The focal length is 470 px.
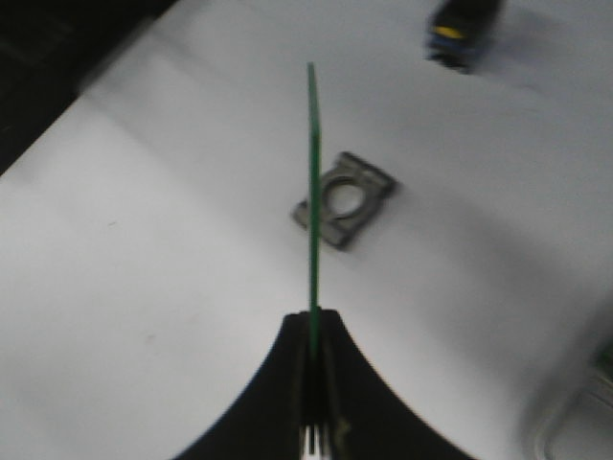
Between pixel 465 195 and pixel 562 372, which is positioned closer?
pixel 562 372

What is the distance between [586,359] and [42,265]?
0.330 m

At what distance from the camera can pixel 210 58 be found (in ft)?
1.204

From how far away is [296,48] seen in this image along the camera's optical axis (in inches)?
13.83

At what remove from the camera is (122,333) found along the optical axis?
29.1cm

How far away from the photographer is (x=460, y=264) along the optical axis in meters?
0.261

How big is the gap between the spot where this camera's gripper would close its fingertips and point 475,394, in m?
0.154

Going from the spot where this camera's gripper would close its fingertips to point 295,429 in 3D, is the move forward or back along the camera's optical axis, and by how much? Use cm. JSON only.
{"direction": "back", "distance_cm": 4.8}

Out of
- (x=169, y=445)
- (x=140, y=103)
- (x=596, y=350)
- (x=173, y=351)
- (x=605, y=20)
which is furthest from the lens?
(x=140, y=103)

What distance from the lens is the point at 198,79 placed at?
36.2 centimetres

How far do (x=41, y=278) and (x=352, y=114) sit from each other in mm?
237

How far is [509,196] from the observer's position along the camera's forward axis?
0.270 meters

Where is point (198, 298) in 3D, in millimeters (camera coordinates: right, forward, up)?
(-64, 289, -49)

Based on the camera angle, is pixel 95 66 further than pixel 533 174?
Yes

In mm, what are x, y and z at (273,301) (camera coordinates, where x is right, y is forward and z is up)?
(-18, 277, -48)

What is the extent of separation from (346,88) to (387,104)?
3.2cm

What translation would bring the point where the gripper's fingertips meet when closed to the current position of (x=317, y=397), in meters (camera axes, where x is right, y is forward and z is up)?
(0.000, -0.016, -0.006)

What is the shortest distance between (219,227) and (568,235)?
20.3 centimetres

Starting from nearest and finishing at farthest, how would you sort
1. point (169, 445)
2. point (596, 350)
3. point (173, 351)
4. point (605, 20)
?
point (596, 350) < point (169, 445) < point (173, 351) < point (605, 20)

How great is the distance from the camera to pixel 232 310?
281mm

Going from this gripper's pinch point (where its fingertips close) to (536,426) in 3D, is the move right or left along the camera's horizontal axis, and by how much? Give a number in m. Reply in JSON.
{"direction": "right", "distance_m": 0.106}

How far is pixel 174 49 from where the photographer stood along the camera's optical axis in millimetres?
380

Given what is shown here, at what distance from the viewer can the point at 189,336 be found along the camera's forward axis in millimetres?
280

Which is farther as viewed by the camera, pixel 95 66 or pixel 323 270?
pixel 95 66

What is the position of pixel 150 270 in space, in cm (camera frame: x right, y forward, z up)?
(-9.8, 30.4, -3.3)

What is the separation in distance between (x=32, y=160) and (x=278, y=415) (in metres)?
0.367

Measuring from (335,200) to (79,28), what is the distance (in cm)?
24.6
